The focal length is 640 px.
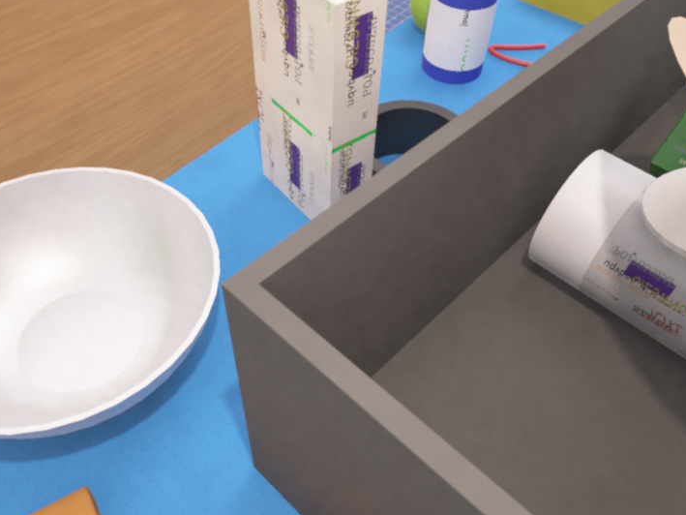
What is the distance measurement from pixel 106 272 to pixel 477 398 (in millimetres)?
264

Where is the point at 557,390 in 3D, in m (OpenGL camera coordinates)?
(0.135, -0.083, -0.404)

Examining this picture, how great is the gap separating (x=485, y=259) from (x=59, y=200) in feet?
0.966

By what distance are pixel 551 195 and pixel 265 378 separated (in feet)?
1.000

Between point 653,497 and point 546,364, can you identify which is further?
point 546,364

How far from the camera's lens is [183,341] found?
0.391 metres

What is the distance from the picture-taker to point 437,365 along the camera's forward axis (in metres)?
0.413

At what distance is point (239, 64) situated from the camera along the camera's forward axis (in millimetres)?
861

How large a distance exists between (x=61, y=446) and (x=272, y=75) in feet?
0.877

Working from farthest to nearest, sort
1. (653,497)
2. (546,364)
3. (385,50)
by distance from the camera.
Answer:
(385,50) → (546,364) → (653,497)

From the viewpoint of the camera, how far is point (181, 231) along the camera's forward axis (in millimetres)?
425

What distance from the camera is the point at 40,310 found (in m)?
0.429

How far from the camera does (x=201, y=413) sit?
389 millimetres

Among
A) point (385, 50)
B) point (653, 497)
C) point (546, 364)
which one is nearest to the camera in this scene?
point (653, 497)

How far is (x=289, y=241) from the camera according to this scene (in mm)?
254

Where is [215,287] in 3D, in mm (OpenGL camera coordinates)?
(-73, -17, -370)

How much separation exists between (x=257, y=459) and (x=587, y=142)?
326mm

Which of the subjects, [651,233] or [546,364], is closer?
[651,233]

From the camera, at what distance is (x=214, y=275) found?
1.230 ft

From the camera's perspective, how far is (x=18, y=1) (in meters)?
0.585

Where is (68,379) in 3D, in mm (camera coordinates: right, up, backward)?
(-169, -75, -396)

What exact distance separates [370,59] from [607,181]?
0.166 meters
